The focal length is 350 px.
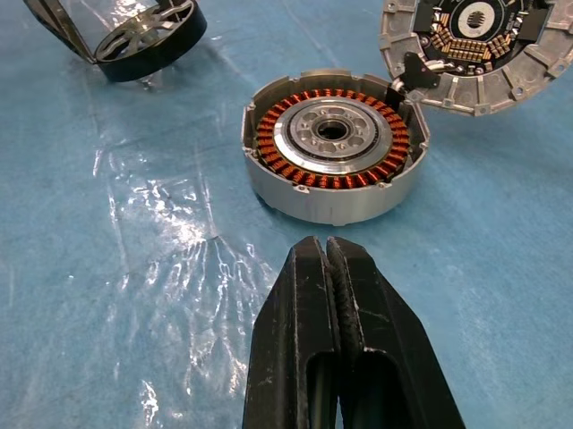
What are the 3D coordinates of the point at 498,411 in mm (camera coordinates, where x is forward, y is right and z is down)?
(134, 81, 74)

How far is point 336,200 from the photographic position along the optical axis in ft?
0.509

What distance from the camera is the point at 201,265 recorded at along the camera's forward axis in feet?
0.570

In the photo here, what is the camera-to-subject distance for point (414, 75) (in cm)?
18.2

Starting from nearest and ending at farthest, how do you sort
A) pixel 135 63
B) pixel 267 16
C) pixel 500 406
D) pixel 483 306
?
pixel 500 406 → pixel 483 306 → pixel 135 63 → pixel 267 16

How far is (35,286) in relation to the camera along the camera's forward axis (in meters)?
0.169

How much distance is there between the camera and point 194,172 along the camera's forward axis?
0.211 m

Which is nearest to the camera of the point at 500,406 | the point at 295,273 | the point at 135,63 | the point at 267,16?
the point at 295,273

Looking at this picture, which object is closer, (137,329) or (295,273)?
(295,273)

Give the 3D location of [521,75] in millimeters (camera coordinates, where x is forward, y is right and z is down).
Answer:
(166, 112, -67)

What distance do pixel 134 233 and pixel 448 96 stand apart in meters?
0.177

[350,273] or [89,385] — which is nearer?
[350,273]

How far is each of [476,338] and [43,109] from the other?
302 mm

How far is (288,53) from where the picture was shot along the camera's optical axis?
0.938 ft

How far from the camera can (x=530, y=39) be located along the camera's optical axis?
16.3 cm

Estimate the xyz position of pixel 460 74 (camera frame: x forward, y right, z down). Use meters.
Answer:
(0.178, 0.090, -0.072)

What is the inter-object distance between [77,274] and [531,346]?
20.8 centimetres

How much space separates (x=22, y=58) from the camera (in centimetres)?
29.0

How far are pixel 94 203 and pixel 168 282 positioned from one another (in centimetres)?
7.2

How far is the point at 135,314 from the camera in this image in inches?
6.30

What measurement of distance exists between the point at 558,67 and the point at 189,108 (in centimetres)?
21.0

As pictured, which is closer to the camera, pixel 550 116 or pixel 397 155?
pixel 397 155

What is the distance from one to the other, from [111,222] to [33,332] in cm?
6.2
